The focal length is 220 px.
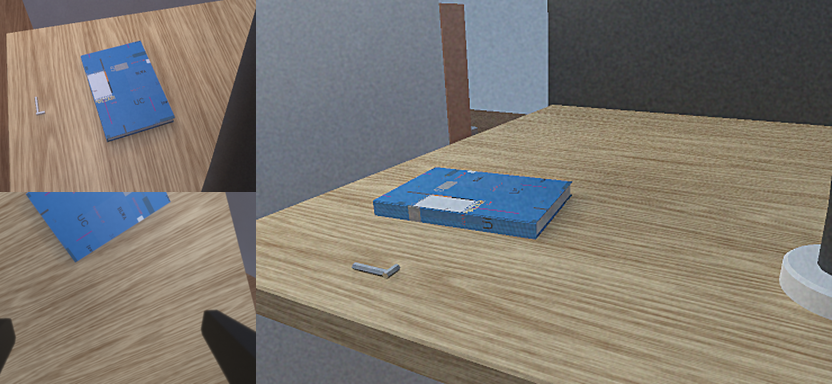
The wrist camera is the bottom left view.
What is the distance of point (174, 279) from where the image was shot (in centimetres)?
41.6

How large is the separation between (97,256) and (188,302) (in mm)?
201

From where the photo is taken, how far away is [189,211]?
37.2cm

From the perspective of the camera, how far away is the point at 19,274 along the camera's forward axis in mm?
380

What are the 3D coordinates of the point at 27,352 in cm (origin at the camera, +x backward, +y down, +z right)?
(-44.3, 13.4, -20.7)

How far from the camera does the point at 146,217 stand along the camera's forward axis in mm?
368

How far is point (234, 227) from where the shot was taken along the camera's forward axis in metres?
1.058

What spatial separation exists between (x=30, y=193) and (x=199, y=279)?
0.323 meters

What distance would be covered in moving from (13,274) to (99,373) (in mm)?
275

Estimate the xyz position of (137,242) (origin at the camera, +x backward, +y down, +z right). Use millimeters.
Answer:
(-382, -80, 17)

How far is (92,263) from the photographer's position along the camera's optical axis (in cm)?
38.7

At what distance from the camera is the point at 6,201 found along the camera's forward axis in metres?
0.335

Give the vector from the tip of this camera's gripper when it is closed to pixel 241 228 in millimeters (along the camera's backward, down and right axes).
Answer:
(-923, -282, 517)

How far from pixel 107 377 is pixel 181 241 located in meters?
0.329

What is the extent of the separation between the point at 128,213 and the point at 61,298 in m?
0.194

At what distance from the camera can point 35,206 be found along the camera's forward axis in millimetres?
327

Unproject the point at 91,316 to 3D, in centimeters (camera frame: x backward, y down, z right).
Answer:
(-42.7, 5.7, -7.1)

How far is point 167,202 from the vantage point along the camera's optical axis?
1.137ft

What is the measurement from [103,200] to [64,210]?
0.206 ft
